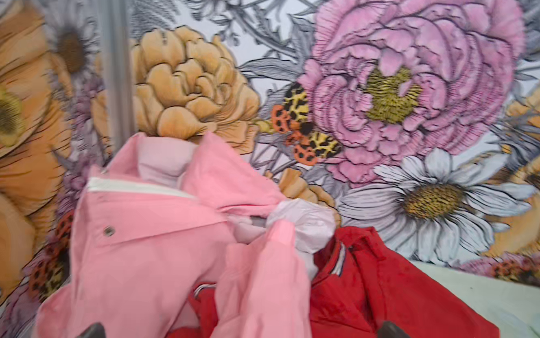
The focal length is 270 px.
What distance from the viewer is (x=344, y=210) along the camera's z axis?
60.5 centimetres

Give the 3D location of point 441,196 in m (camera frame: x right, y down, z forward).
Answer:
(0.332, 0.052, 0.573)

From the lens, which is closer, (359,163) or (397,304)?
(397,304)

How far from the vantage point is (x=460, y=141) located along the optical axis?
1.729 feet

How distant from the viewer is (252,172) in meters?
0.46

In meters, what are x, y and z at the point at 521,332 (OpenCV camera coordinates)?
(0.429, 0.265, 0.506)

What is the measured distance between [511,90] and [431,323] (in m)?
0.37

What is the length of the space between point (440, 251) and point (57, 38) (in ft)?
2.59

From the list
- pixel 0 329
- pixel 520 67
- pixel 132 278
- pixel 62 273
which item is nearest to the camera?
pixel 132 278

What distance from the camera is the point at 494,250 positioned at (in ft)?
2.02

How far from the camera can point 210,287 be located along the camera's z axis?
308 mm

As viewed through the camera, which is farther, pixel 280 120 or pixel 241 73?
pixel 280 120

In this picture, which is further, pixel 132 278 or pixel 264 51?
pixel 264 51

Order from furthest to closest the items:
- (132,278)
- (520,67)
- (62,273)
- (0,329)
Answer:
(520,67), (62,273), (0,329), (132,278)

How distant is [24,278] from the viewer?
1.164 ft

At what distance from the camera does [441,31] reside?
462 mm

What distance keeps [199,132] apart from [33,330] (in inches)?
15.27

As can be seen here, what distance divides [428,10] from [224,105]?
352mm

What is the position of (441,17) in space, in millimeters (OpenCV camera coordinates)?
(256, -213, 455)

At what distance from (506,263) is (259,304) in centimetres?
65.7

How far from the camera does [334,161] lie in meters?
0.56

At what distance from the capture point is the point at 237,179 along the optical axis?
0.45 metres

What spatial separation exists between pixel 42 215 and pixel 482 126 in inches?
28.63
